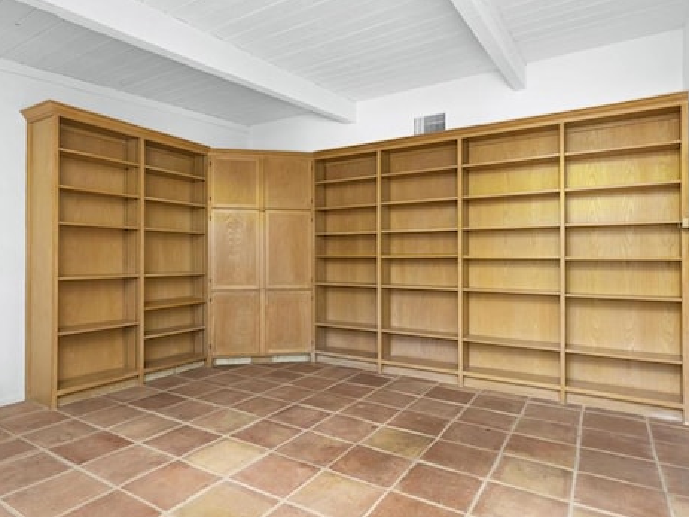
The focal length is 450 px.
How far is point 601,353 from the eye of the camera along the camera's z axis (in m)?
3.96

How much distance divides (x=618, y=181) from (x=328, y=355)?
334 cm

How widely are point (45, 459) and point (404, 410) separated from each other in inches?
103

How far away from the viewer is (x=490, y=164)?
4.35 metres

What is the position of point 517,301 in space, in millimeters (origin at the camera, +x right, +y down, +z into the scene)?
(1652, 422, 4588)

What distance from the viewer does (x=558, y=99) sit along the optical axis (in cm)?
434

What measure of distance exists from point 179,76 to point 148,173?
3.45ft

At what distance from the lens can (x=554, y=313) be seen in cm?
443

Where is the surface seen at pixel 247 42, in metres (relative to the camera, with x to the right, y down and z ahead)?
(-0.82, -1.81, 3.77)

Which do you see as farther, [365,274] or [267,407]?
[365,274]

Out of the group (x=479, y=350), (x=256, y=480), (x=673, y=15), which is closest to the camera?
(x=256, y=480)

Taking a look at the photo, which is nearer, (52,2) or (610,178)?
(52,2)

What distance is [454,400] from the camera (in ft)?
13.6

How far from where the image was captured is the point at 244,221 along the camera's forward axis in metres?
5.23

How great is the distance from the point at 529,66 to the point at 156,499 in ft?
15.2

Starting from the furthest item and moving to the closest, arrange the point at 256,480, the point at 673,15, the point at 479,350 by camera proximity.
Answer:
the point at 479,350
the point at 673,15
the point at 256,480

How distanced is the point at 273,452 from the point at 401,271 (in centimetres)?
274

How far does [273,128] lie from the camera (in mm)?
6070

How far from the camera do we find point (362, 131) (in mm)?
5398

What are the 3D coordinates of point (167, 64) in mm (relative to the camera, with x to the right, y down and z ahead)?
(-1650, -1793, 4096)

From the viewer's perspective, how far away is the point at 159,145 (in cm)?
467

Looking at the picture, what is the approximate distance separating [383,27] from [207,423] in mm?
3364
